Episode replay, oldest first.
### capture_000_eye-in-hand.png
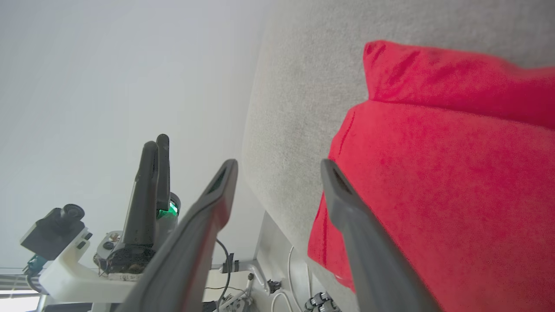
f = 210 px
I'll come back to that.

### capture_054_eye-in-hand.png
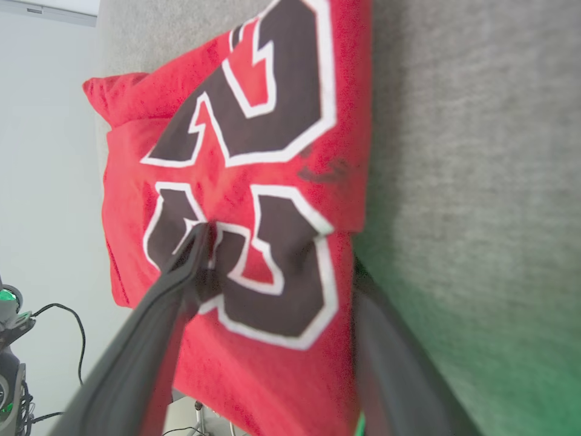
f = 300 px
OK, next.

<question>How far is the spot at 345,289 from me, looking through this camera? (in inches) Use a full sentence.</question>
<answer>From the viewpoint of this photo, the spot at 345,289 is 3.0 inches away.</answer>
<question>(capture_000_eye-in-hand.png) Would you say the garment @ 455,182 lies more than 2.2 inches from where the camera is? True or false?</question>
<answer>true</answer>
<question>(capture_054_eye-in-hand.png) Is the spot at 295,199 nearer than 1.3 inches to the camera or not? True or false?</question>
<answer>false</answer>
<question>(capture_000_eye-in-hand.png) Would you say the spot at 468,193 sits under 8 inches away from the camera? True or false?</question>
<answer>true</answer>
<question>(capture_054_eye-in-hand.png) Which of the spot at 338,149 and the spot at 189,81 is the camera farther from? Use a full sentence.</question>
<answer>Of the spot at 338,149 and the spot at 189,81, the more distant from the viewpoint is the spot at 189,81.</answer>
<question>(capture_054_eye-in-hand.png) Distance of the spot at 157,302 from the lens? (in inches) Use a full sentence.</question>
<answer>The depth of the spot at 157,302 is 2.8 inches.</answer>
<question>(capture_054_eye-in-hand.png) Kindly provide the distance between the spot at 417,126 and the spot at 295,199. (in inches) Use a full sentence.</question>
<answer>In the real scene, the spot at 417,126 and the spot at 295,199 are separated by 1.2 inches, point to point.</answer>
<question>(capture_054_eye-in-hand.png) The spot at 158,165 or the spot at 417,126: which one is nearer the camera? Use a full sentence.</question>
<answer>Between the spot at 158,165 and the spot at 417,126, the one more in the foreground is the spot at 417,126.</answer>
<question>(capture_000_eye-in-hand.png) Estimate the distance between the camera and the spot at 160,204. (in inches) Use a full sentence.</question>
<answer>The estimated depth of the spot at 160,204 from the camera is 9.2 inches.</answer>
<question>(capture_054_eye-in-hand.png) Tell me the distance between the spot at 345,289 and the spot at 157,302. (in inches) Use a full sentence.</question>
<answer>The distance of the spot at 345,289 from the spot at 157,302 is about 1.9 inches.</answer>
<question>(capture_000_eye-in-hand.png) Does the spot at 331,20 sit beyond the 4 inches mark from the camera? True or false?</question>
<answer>true</answer>
